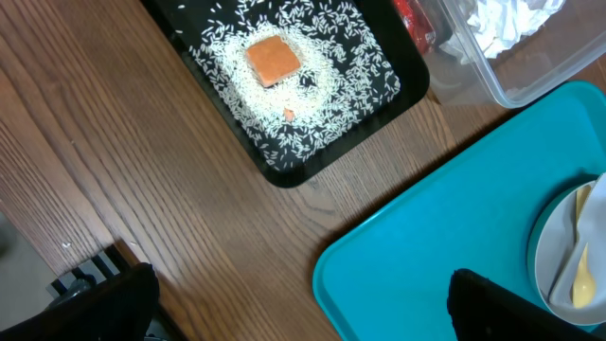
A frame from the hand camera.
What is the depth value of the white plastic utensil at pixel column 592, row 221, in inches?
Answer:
15.3
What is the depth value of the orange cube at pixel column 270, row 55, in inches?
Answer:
11.1
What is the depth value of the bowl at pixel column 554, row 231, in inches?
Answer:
15.0
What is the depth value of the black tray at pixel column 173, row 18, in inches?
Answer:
11.2
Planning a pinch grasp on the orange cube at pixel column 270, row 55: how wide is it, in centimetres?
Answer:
3.9
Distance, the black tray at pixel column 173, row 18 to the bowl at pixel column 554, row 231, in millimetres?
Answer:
495
